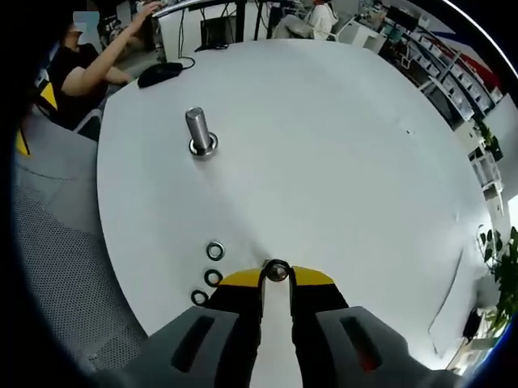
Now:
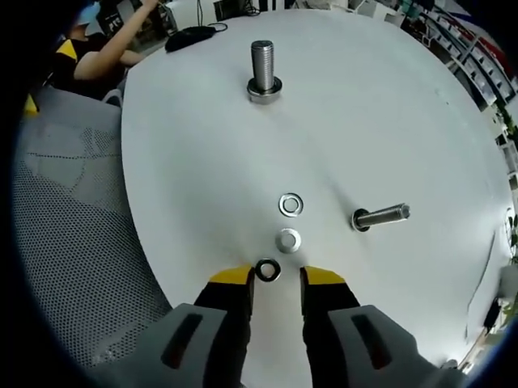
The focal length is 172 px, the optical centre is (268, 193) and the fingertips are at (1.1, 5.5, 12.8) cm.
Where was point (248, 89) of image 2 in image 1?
[189, 147]
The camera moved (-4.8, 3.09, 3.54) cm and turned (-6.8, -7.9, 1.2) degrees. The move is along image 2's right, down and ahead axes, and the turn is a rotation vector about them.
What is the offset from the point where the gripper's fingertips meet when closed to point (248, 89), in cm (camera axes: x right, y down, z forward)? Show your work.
Same point in image 1: (189, 147)
Lens distortion: too large to triangulate
Depth by eye: about 15.0 cm
Right of the camera: about -2.1 cm
Down from the camera: about -10.6 cm
Offset = (right, down, depth) - fingertips = (-2.1, -10.6, 15.0) - (1.1, 5.5, 12.8) = (-3.2, -16.1, 2.2) cm
Would closing now pinch that exact spot? no
